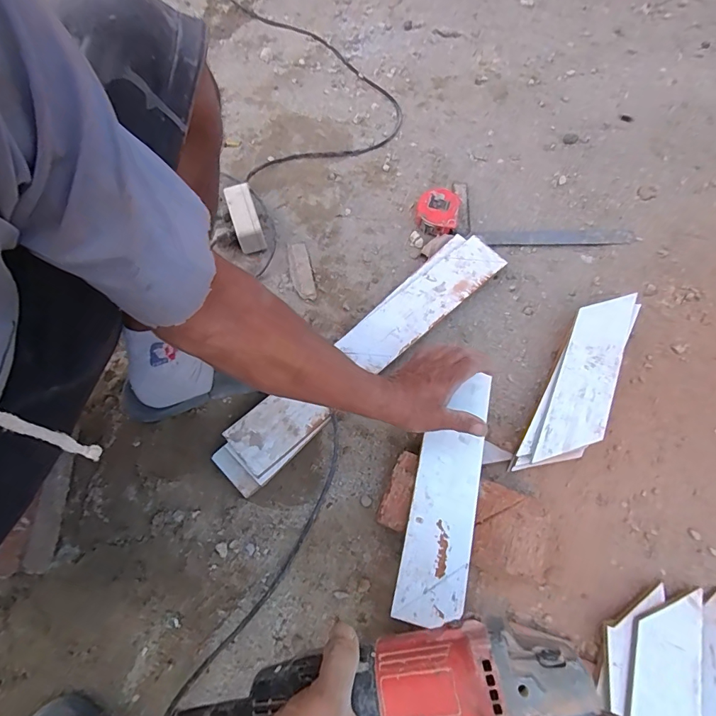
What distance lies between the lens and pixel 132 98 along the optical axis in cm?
28.0

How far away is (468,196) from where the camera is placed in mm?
750

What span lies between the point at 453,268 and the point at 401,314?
12.3 cm

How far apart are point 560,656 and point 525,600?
21.9 centimetres

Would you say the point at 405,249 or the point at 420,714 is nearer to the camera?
the point at 420,714

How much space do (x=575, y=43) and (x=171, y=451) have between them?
48.50 inches

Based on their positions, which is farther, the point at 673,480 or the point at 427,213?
the point at 427,213

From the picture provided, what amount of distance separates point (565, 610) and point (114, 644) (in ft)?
1.71

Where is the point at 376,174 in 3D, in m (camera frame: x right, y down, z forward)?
(0.036, -0.347, 0.781)

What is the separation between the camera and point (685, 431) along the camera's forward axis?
57.9cm

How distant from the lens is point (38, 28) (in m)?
0.17

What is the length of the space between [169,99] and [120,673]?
1.906 ft

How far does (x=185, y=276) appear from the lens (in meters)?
0.28

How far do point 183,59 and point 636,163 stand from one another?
834 millimetres

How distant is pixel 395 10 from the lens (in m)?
1.09

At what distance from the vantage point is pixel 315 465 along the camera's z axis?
1.831ft

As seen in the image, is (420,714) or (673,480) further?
(673,480)

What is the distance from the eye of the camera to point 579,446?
0.51 m

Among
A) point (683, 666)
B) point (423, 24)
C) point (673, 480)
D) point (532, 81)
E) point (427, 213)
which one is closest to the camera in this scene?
point (683, 666)

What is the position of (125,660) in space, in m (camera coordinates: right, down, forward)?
(-0.265, 0.344, 0.469)

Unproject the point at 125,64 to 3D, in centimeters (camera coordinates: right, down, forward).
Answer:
(-15.2, -19.2, 27.0)

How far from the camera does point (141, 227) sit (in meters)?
0.25

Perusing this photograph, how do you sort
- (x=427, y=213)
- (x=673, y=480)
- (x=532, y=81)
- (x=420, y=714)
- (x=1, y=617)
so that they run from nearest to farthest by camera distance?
(x=420, y=714)
(x=1, y=617)
(x=673, y=480)
(x=427, y=213)
(x=532, y=81)
